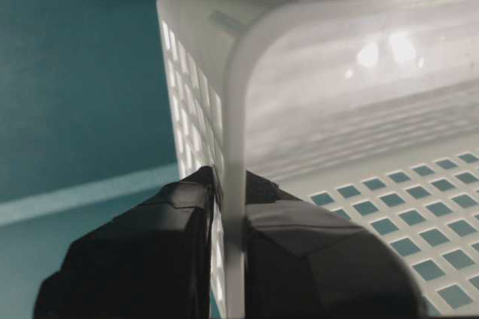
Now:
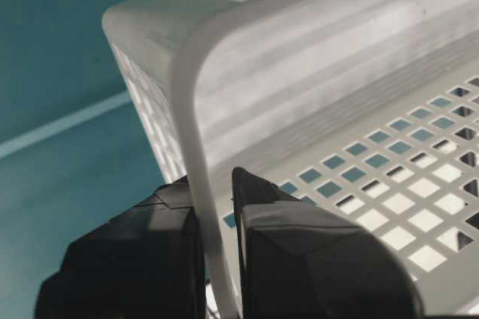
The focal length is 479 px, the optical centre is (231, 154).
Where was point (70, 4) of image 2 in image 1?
out of view
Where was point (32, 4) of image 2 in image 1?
out of view
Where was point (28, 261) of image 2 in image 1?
out of view
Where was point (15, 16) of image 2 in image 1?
out of view
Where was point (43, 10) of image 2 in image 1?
out of view
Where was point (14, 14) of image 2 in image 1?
out of view
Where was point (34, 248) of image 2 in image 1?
out of view
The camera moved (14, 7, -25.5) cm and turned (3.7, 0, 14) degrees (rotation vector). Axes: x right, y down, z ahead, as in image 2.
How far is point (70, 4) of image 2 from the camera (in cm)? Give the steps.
In image 1: out of view, so can't triangulate
Depth ~ 46.2 cm
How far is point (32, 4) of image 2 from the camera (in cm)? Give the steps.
In image 1: out of view, so can't triangulate
Depth ~ 45.0 cm
